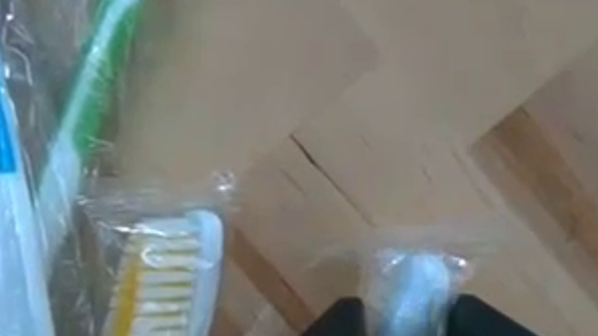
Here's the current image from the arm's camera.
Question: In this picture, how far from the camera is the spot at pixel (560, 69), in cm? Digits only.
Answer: 10.9

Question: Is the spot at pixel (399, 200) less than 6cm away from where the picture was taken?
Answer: No.

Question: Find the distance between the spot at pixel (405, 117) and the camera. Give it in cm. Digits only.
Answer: 11.4

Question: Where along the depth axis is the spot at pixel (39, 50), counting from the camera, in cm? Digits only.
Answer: 12.1

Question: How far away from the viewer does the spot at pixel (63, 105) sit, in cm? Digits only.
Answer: 11.6

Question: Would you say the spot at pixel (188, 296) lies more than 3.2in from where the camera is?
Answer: Yes.

